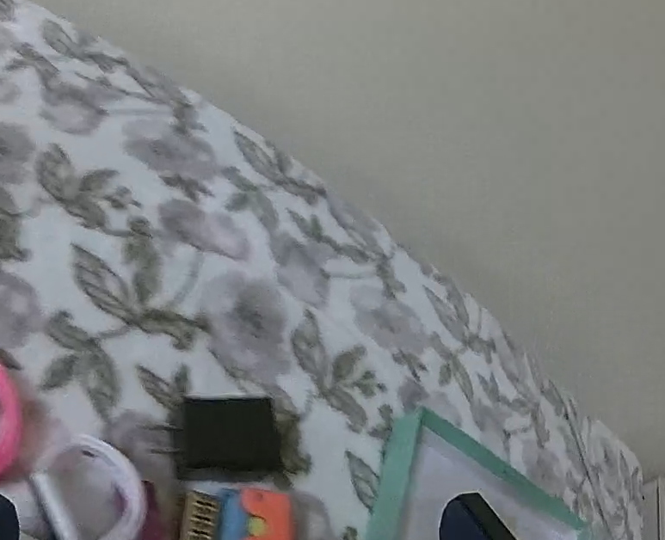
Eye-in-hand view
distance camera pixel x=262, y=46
~43.6 centimeters
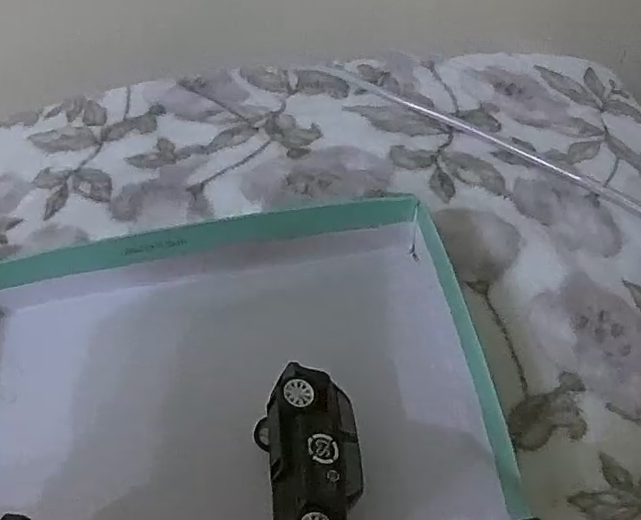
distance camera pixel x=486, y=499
~17.4 centimeters
